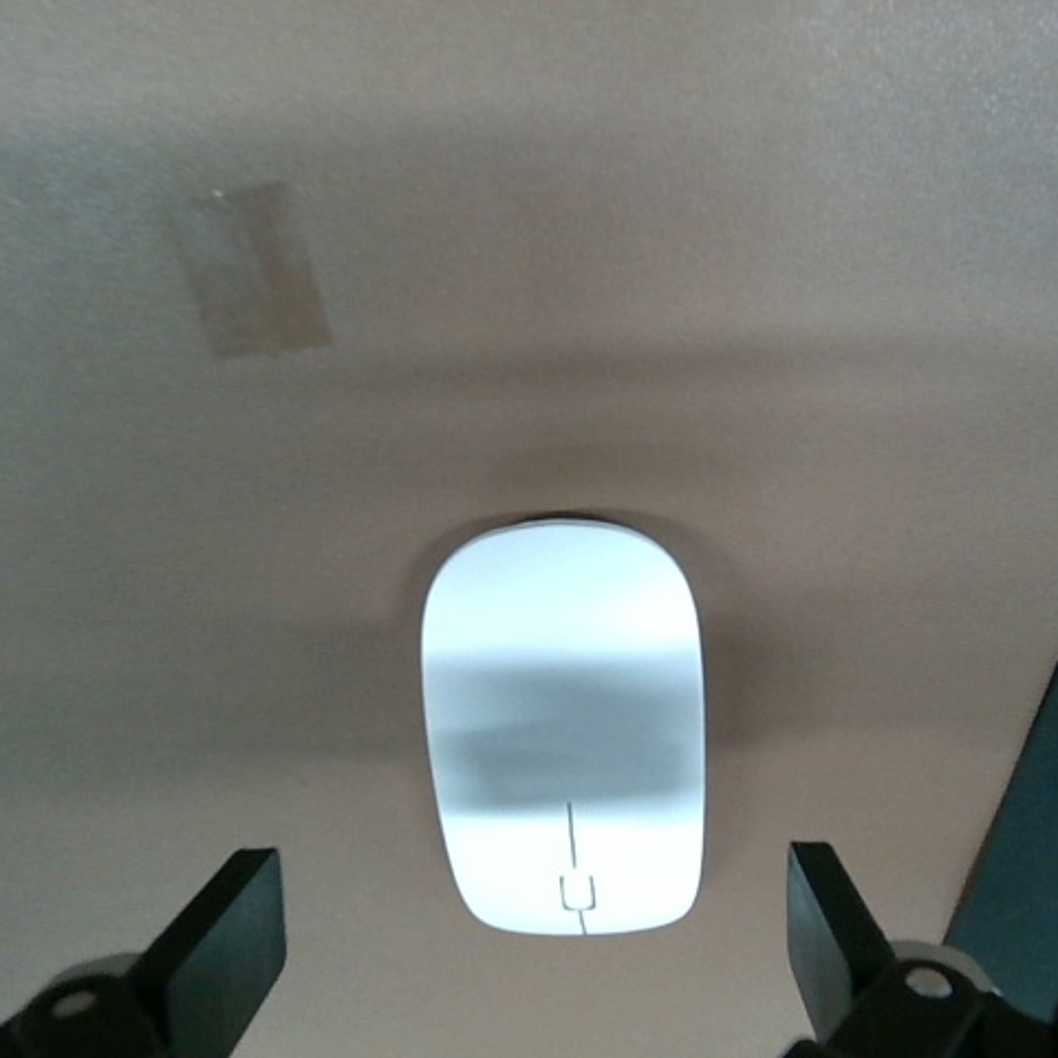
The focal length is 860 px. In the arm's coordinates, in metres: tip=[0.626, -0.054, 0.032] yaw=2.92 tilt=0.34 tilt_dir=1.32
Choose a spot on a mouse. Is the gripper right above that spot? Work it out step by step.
Mouse: pixel (558, 629)
Going straight down, the gripper lands at: (546, 776)
Gap right in the picture ≈ 0.003 m
Gap up in the picture ≈ 0.035 m
Picture right, in the arm's axes = (cos(yaw), sin(yaw)) = (cos(2.92), sin(2.92)) = (-0.976, 0.220)
Picture up, in the arm's axes = (-sin(yaw), cos(yaw)) = (-0.220, -0.976)
Move = gap right × picture right + gap up × picture up = 0.003 × (-0.976, 0.220) + 0.035 × (-0.220, -0.976) = (-0.011, -0.034) m
New position = tip + move = (0.626, -0.054) + (-0.011, -0.034) = (0.615, -0.088) m
Distance to move = √((-0.011)² + (-0.034)²) = 0.036 m
Lined up (within 0.02 m)? 0.036 ≥ 0.02, so no
